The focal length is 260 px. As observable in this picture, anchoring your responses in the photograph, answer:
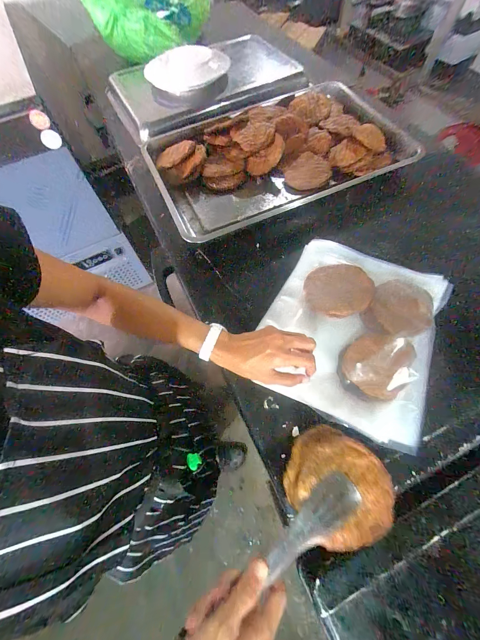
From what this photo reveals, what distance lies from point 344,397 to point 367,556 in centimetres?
20.2

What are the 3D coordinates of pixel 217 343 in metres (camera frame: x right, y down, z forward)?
(-0.032, 0.032, 0.357)

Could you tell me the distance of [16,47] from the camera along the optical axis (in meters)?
0.832

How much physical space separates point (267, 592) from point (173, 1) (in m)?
1.416

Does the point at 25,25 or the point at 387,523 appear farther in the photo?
the point at 25,25

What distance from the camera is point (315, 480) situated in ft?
0.915

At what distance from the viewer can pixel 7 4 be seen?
39.75 inches

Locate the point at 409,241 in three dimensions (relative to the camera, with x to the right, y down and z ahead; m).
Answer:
(0.392, -0.181, 0.593)

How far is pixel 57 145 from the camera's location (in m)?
0.767

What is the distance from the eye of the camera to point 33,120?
70.7 cm

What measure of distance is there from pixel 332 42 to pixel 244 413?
2.379 metres

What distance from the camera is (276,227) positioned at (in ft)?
1.829

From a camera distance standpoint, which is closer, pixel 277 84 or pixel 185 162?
pixel 185 162

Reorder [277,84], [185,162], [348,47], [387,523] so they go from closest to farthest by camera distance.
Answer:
[387,523], [185,162], [277,84], [348,47]

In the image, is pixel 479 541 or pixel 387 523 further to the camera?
pixel 479 541

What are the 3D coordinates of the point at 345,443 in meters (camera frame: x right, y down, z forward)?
(0.122, 0.142, 0.294)

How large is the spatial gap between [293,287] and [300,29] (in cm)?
238.6

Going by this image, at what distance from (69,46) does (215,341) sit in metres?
1.592

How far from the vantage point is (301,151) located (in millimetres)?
616

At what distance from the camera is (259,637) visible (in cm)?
22.9

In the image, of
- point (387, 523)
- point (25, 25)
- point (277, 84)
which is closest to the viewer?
point (387, 523)

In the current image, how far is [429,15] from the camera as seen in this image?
4.211 ft

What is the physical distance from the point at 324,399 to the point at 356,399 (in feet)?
0.153
